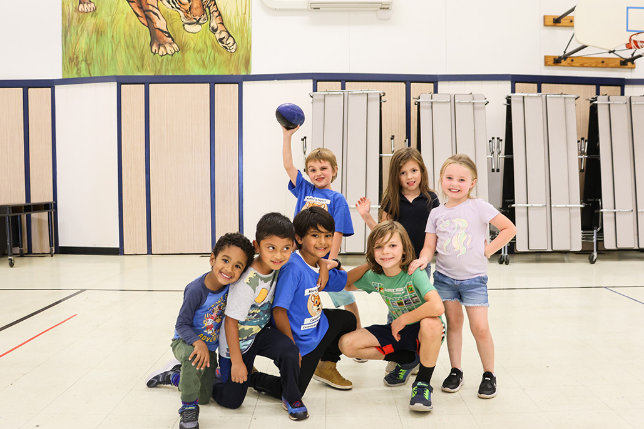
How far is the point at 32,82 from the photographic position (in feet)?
20.7

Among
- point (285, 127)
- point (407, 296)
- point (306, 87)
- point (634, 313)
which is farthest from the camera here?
point (306, 87)

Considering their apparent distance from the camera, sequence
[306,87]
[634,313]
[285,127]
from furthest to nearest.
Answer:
[306,87] → [634,313] → [285,127]

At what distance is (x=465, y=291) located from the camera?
210cm

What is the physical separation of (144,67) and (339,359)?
211 inches

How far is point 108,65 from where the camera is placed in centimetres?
625

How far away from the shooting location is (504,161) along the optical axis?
19.4ft

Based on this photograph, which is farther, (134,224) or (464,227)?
(134,224)

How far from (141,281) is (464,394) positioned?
3479 millimetres

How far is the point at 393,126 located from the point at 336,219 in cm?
387

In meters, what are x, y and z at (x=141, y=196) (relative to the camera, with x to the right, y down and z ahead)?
(-2.39, -0.25, 6.32)

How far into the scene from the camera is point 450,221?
2105 millimetres

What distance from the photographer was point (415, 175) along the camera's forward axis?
2306 millimetres

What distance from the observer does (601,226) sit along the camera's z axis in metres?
5.72

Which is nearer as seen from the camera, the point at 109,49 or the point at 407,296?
the point at 407,296

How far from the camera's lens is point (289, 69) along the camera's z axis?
6121mm

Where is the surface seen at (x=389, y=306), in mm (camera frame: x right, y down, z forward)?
(304, 414, 2119)

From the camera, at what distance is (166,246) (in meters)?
6.36

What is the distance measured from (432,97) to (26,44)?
5.34 meters

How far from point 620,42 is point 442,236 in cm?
423

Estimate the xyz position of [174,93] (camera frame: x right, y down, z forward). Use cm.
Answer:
(-193, -159, 624)

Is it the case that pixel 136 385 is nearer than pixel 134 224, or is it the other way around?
pixel 136 385

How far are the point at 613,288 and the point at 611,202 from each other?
1.94m
